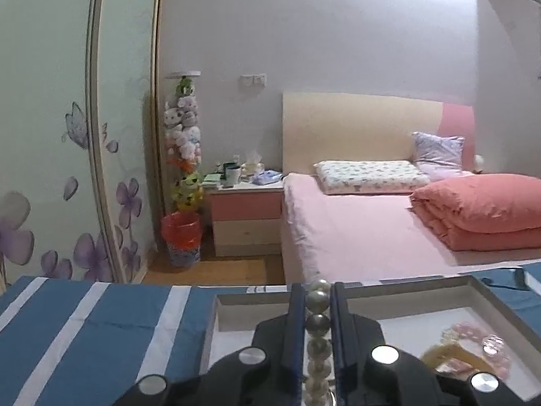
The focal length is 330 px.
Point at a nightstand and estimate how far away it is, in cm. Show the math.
Pixel: (244, 211)
Edges: (244, 182), (246, 255)
Size in pixels = sqrt((246 - 244)^2 + (255 - 182)^2) = 73 px
Physical size ≈ 45.8 cm
Depth = focal length * physical size / size in pixels = 330 * 45.8 / 73 = 207.0 cm
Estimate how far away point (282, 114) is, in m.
2.098
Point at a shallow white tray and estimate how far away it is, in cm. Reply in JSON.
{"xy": [414, 313], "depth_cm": 36.1}
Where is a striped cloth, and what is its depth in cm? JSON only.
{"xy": [62, 349], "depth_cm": 25.0}
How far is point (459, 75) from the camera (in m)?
2.186
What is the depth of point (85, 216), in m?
1.123
